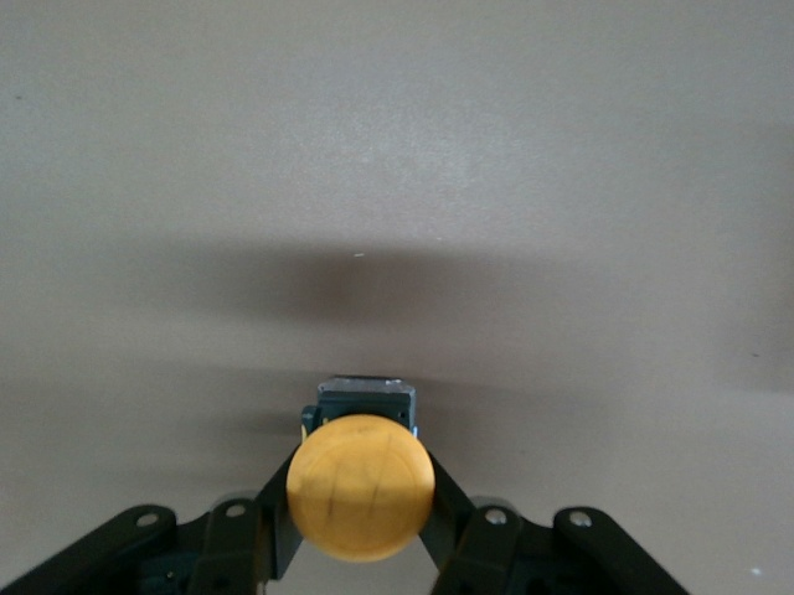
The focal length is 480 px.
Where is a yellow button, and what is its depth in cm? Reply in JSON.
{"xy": [360, 477], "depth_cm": 12.2}
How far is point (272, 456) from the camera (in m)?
0.210
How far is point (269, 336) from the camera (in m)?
0.202
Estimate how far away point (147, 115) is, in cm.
18.8
